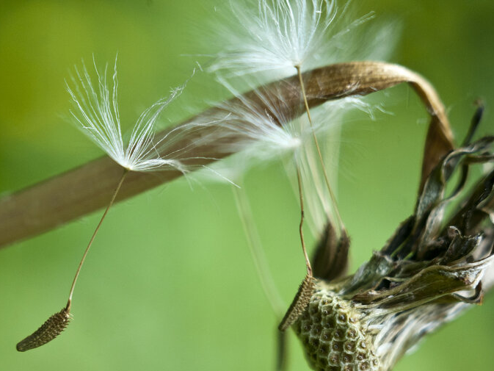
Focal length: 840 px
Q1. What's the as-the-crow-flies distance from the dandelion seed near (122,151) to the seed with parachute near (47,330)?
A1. Roughly 1.3 cm in a straight line.

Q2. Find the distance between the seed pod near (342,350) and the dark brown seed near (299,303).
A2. It's about 0.4 cm.

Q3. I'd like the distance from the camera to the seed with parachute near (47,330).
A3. Depth: 5.3 cm.

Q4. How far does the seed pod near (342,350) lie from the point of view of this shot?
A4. The camera is 5.2 cm from the seed pod near (342,350).

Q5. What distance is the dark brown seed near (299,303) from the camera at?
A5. 5.1 cm.

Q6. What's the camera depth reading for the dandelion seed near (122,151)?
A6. Looks like 5.5 cm.

